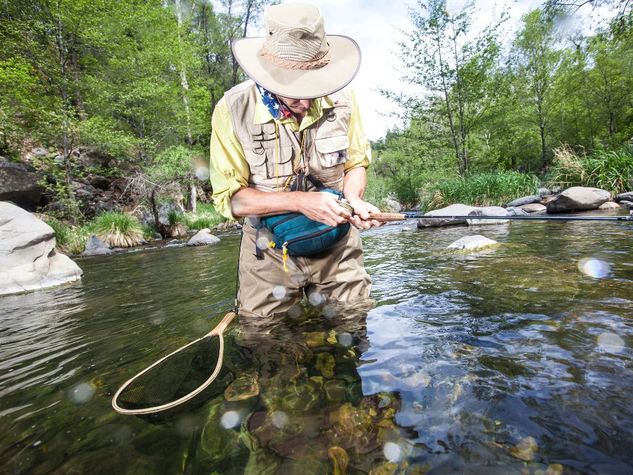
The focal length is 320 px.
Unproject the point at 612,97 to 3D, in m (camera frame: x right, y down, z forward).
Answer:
(19.73, -9.32, 21.31)

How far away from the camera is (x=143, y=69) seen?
59.8 ft

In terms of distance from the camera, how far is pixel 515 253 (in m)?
4.64

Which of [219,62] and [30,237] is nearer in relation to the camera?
[30,237]

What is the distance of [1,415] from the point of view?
70.2 inches

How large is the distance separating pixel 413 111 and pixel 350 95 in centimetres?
1516

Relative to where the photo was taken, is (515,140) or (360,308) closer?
(360,308)

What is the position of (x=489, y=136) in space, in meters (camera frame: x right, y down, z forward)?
(10.44, -6.11, 19.34)

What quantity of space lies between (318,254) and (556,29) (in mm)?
25707

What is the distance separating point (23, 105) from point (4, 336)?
13891 millimetres

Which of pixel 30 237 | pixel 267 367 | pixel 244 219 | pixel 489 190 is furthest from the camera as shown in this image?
pixel 489 190

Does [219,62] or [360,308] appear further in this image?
[219,62]

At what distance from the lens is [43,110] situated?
1286 centimetres

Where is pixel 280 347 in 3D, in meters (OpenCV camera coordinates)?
(-0.26, 0.78, 2.28)

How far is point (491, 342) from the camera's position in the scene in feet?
6.59

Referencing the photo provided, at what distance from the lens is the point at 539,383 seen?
156cm

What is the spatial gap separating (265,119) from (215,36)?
95.4 feet

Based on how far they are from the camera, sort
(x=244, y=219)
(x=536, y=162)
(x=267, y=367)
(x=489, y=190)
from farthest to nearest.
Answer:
(x=536, y=162) → (x=489, y=190) → (x=244, y=219) → (x=267, y=367)

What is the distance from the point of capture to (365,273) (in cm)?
276

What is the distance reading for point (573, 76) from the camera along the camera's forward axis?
2147 centimetres

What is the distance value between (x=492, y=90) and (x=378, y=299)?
15.7 meters

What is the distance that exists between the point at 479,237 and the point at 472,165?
1479 cm

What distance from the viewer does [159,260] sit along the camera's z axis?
8227mm
